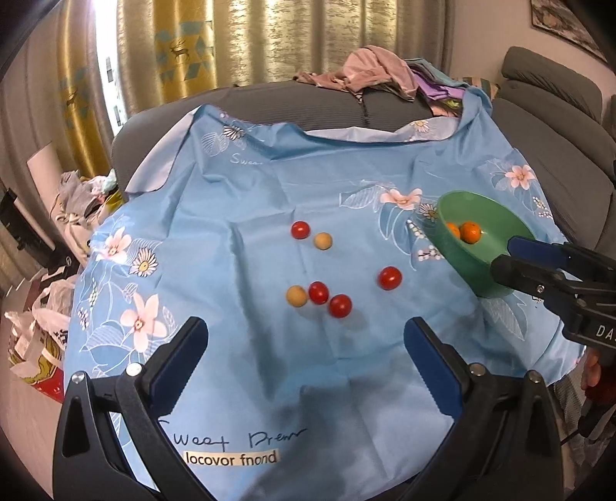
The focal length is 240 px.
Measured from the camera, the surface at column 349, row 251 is 14in away.
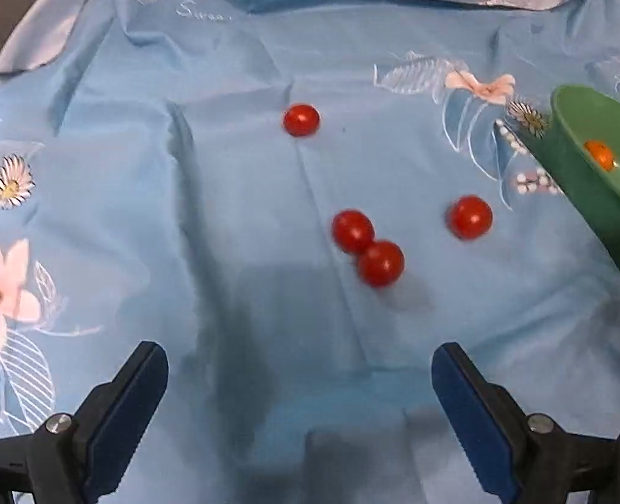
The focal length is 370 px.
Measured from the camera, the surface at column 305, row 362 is 8in away.
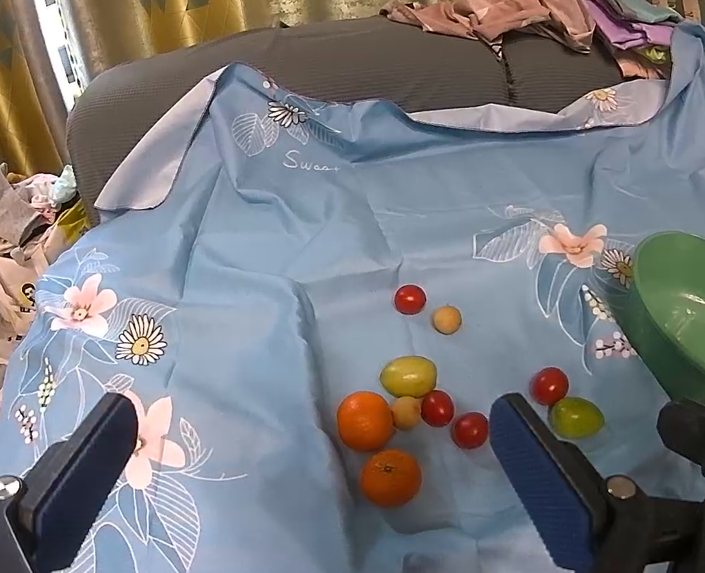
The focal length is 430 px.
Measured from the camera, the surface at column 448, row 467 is 12in away.
